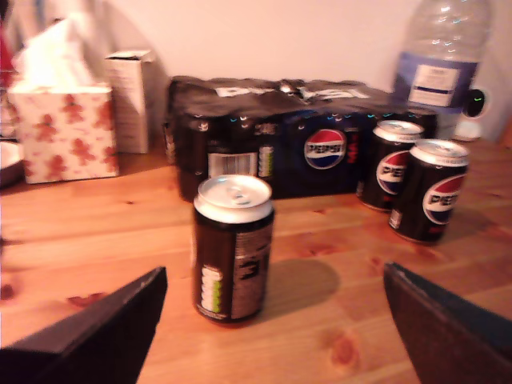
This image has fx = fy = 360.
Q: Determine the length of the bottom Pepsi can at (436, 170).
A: 4.9 inches
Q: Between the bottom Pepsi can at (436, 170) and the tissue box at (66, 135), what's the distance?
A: 18.0 inches
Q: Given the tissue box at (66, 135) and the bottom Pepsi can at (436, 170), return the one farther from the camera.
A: the tissue box
